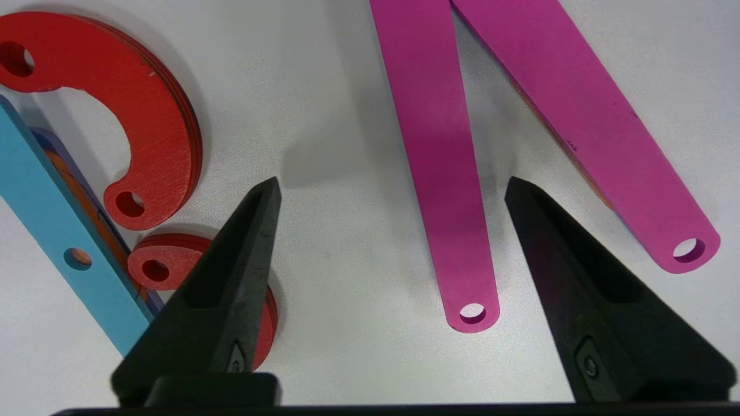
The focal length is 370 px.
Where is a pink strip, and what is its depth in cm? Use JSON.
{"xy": [412, 21], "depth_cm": 9.8}
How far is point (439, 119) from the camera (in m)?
0.11
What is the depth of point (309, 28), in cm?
11.0
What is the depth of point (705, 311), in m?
0.15
